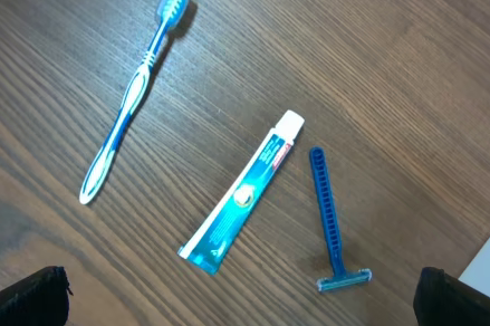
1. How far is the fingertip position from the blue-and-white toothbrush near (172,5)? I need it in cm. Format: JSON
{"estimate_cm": 23.9}
